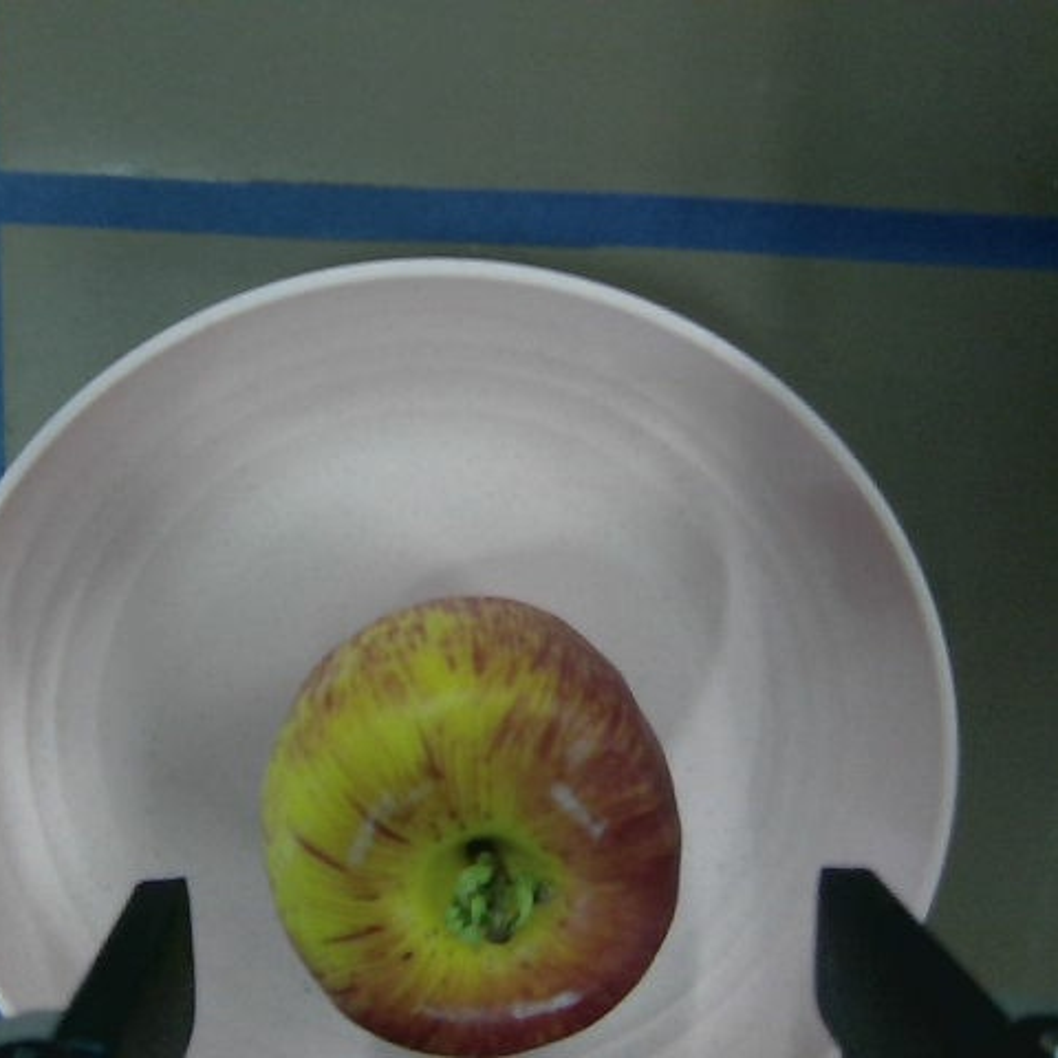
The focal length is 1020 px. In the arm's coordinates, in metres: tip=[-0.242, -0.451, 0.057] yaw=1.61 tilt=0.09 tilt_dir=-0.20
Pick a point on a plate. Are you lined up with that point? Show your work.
Plate: pixel (358, 441)
Where the gripper would land: (494, 898)
Error right in the picture ≈ -0.023 m
Error up in the picture ≈ 0.067 m
Picture right, in the arm's axes = (cos(yaw), sin(yaw)) = (cos(1.61), sin(1.61)) = (-0.039, 0.999)
Picture up, in the arm's axes = (-sin(yaw), cos(yaw)) = (-0.999, -0.039)
Move = error right × picture right + error up × picture up = -0.023 × (-0.039, 0.999) + 0.067 × (-0.999, -0.039) = (-0.066, -0.026) m
Goal = tip + move = (-0.242, -0.451) + (-0.066, -0.026) = (-0.308, -0.477) m
Length of the move = √((-0.066)² + (-0.026)²) = 0.071 m
Lined up (within 0.02 m)? 0.071 ≥ 0.02, so no
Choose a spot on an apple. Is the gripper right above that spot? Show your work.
Apple: pixel (470, 816)
Where the gripper would land: (494, 898)
Error right in the picture ≈ -0.003 m
Error up in the picture ≈ 0.019 m
Picture right, in the arm's axes = (cos(yaw), sin(yaw)) = (cos(1.61), sin(1.61)) = (-0.039, 0.999)
Picture up, in the arm's axes = (-sin(yaw), cos(yaw)) = (-0.999, -0.039)
Move = error right × picture right + error up × picture up = -0.003 × (-0.039, 0.999) + 0.019 × (-0.999, -0.039) = (-0.019, -0.004) m
Goal = tip + move = (-0.242, -0.451) + (-0.019, -0.004) = (-0.261, -0.455) m
Length of the move = √((-0.019)² + (-0.004)²) = 0.019 m
Lined up (within 0.02 m)? 0.019 < 0.02, so yes
